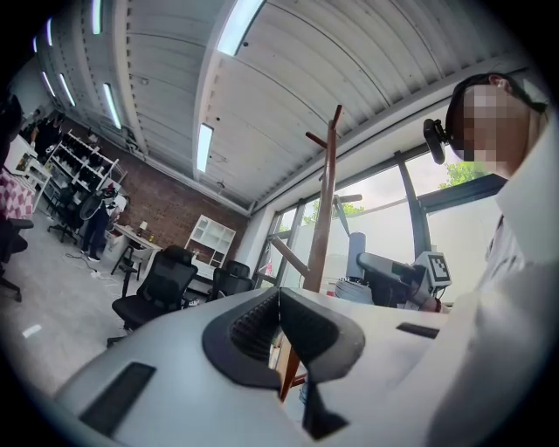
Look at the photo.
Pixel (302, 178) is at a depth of 214 centimetres.
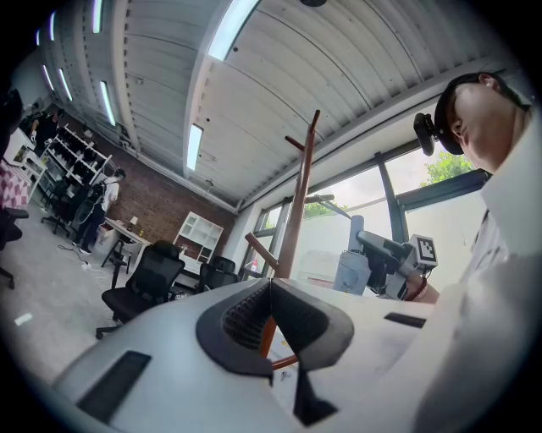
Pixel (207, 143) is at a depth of 217 centimetres.
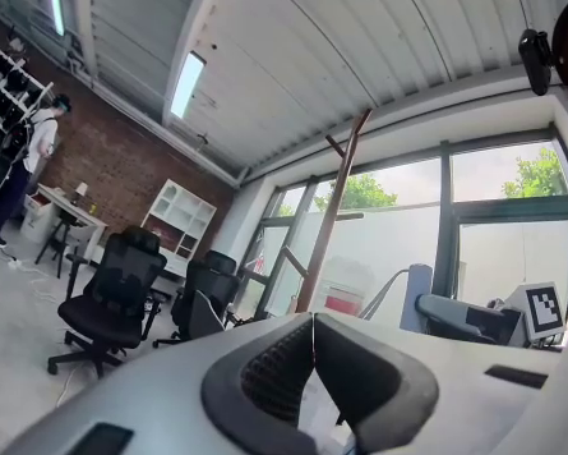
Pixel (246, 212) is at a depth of 312 centimetres.
